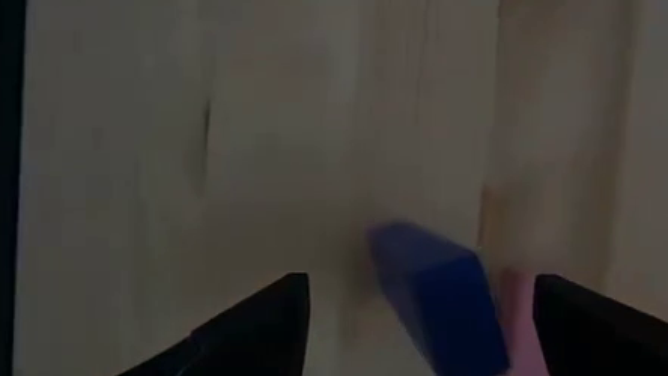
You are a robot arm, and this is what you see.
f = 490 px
Taking pixel column 465, row 316 as the reference, pixel column 312, row 244 is farther away by 0.066 m.
Pixel column 80, row 21 lies at roughly 0.162 m from the camera.
From where the picture was taken, pixel column 188, row 193 is about 0.164 m away.
The depth of pixel column 530, row 0 is 0.165 m.
From the lens, pixel column 343, row 205 is about 0.165 m away.
Taking depth into account, pixel column 649, row 285 and pixel column 343, row 205 are 0.117 m apart.
The image puts pixel column 649, row 285 at a depth of 0.169 m.
